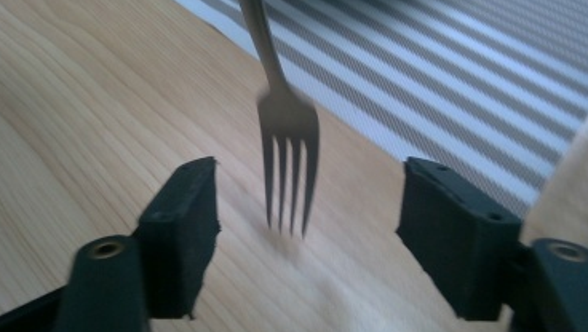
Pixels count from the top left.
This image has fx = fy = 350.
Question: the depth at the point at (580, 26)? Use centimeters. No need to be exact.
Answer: 27cm

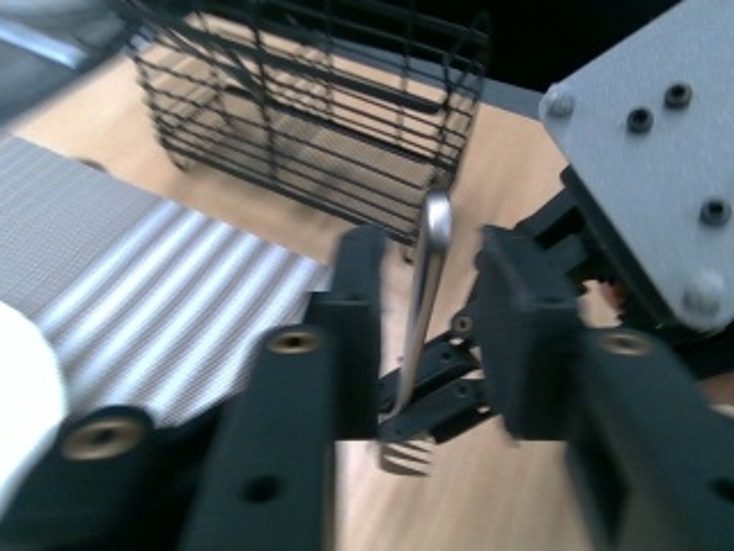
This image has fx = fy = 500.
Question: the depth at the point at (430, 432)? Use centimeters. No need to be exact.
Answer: 17cm

